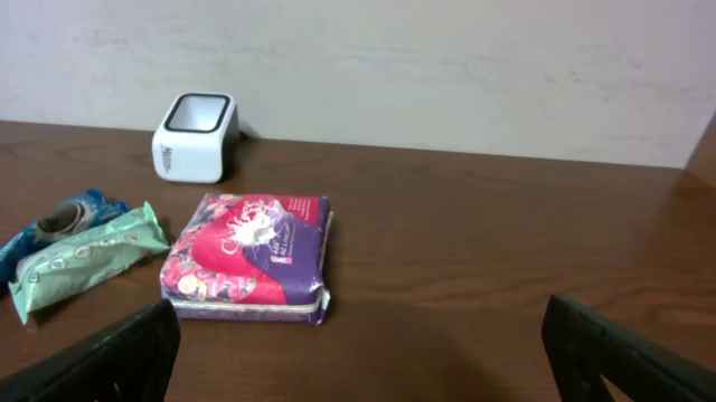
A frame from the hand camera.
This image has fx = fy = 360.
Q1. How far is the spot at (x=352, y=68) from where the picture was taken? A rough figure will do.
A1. approx. 54 cm

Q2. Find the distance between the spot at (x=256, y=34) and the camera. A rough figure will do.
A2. approx. 53 cm

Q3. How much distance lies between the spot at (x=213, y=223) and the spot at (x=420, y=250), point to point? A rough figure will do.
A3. approx. 20 cm

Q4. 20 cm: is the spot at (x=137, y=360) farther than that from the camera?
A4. no

